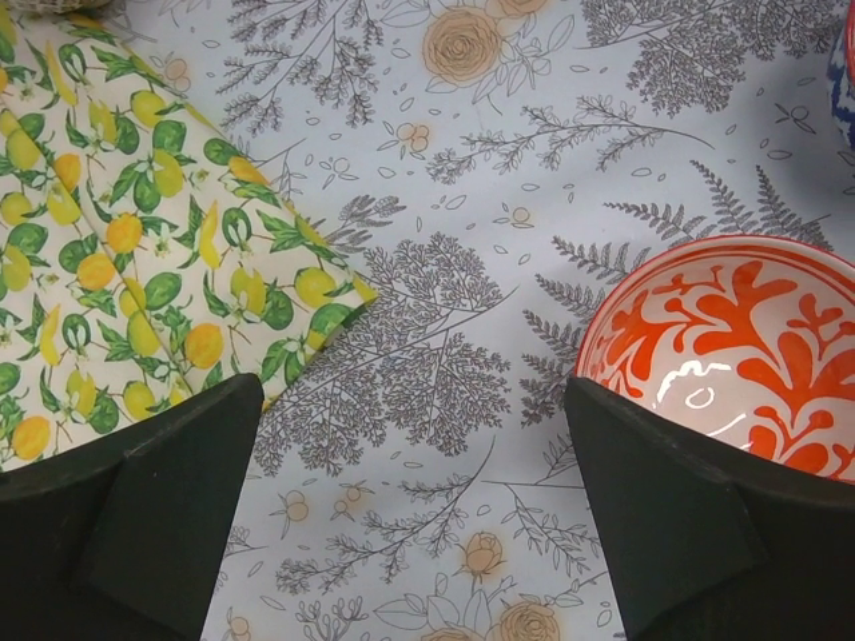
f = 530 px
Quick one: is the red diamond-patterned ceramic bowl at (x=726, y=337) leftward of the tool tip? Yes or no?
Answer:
No.
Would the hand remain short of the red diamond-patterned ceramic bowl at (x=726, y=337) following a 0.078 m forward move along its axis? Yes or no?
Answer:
No.
